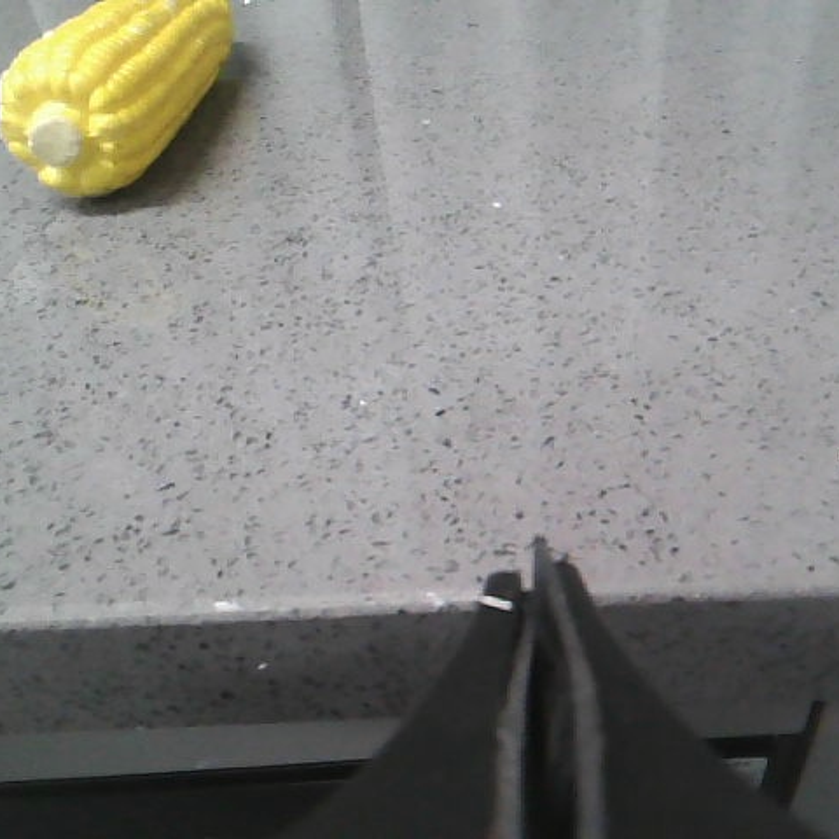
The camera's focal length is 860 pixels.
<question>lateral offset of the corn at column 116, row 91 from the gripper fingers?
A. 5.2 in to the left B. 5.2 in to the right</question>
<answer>A</answer>
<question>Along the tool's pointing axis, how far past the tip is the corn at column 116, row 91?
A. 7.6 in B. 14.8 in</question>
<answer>A</answer>
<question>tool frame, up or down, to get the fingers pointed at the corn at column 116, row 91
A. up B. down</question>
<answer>A</answer>
